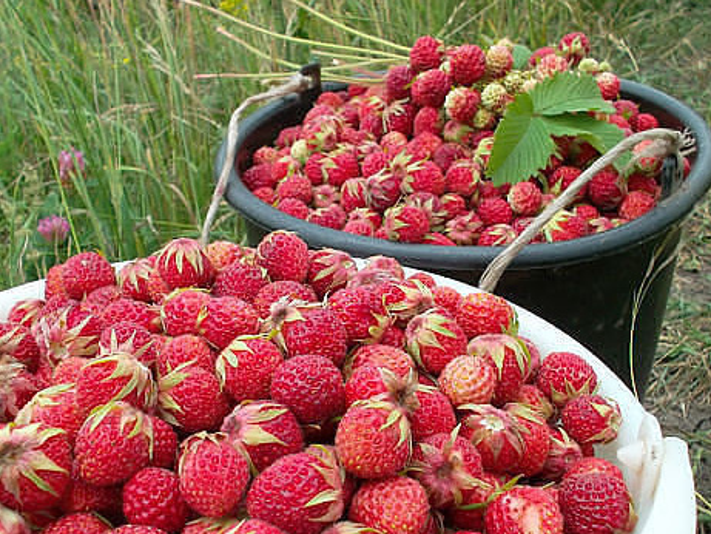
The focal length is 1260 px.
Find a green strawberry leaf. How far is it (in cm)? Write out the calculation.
Pixel: (568, 94)
Edges: (529, 93), (611, 104)
Apparent size = sqrt((611 - 529)^2 + (104 - 93)^2) = 83 px
True size ≈ 4.2 cm
Depth = focal length * true size / apparent size = 1260 * 4.2 / 83 = 63.8 cm
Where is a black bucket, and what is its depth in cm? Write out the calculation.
Pixel: (540, 275)
Edges: (216, 173), (670, 270)
Apparent size = sqrt((670 - 216)^2 + (270 - 173)^2) = 464 px
True size ≈ 22.5 cm
Depth = focal length * true size / apparent size = 1260 * 22.5 / 464 = 61.1 cm
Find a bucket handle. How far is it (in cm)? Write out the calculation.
Pixel: (562, 201)
Edges: (480, 277), (682, 131)
Apparent size = sqrt((682 - 480)^2 + (277 - 131)^2) = 249 px
True size ≈ 10.7 cm
Depth = focal length * true size / apparent size = 1260 * 10.7 / 249 = 54.1 cm
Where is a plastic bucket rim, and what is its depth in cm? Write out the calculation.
Pixel: (483, 256)
Edges: (238, 210), (710, 187)
Apparent size = sqrt((710 - 238)^2 + (210 - 187)^2) = 473 px
True size ≈ 22.4 cm
Depth = focal length * true size / apparent size = 1260 * 22.4 / 473 = 59.7 cm
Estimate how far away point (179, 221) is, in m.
0.818
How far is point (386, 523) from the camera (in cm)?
40.6
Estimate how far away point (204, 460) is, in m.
0.401
